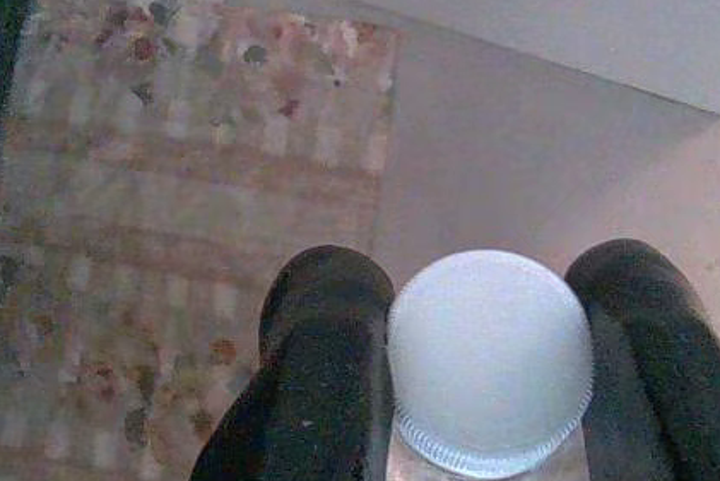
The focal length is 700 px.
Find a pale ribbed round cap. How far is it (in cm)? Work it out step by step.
Location: (489, 334)
Endpoints: (477, 250), (505, 476)
Apparent size = √((505 - 477)² + (476 - 250)²) = 228 px
Physical size ≈ 2.9 cm
Depth = focal length × physical size / apparent size = 700 × 2.9 / 228 = 8.9 cm
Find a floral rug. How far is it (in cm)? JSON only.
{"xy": [190, 142], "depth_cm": 69.0}
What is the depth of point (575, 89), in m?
0.644
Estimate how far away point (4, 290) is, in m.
0.723
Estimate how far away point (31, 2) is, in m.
0.695
